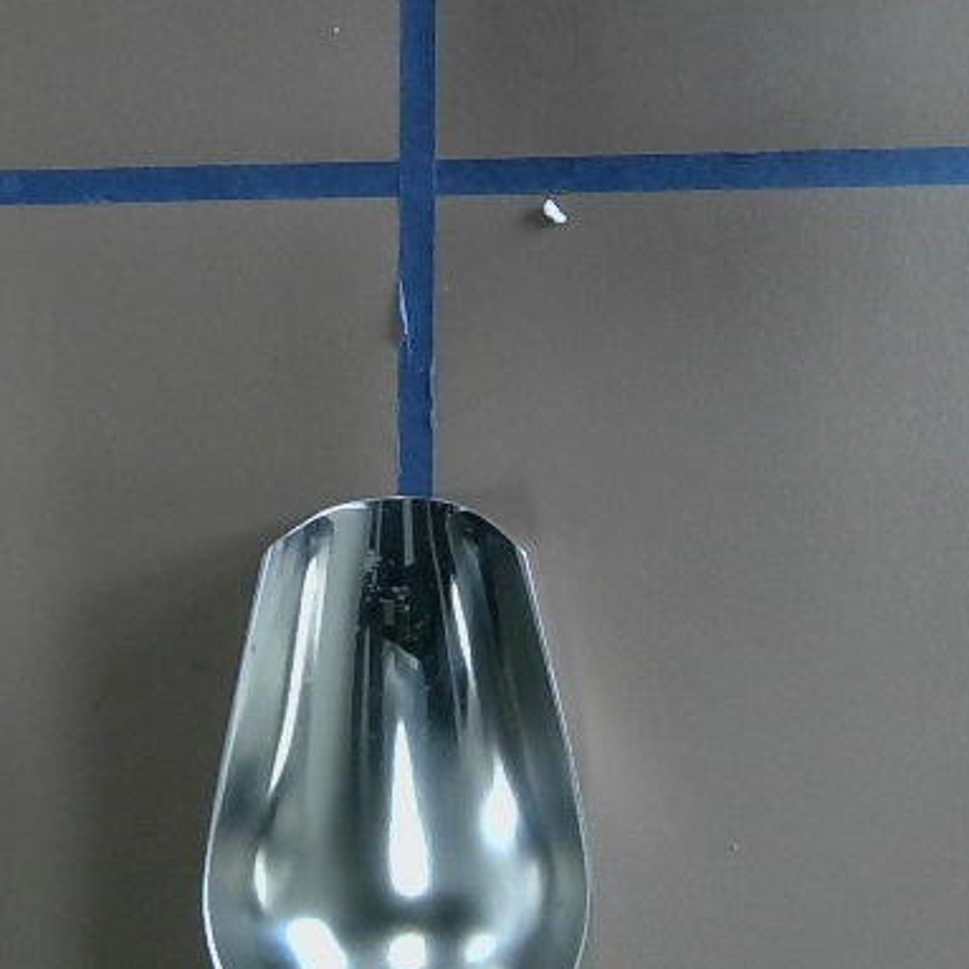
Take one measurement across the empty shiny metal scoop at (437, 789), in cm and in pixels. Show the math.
Real size ≈ 9.4 cm
Opposite edges: (218, 789), (575, 789)
Size in the image = 575 - 218 = 357 px
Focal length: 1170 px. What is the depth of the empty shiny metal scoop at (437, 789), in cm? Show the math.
Distance from the camera = focal length × real size / size in the image = 1170 × 9.4 / 357 = 30.8 cm
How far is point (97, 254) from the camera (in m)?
0.338
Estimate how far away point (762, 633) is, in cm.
32.2
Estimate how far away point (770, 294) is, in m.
0.319
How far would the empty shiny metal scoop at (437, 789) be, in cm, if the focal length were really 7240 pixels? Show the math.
Distance from the camera = focal length × real size / size in the image = 7240 × 9.4 / 357 = 190.6 cm
